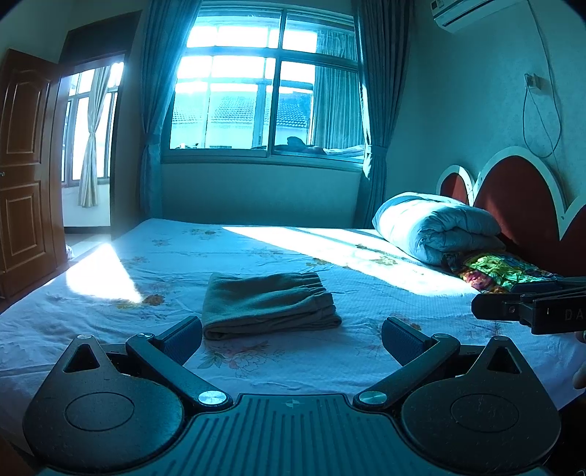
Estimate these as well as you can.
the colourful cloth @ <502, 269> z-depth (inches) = 32
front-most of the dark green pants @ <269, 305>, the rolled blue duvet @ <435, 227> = dark green pants
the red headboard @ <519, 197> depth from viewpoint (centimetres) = 100
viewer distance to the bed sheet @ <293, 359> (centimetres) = 46
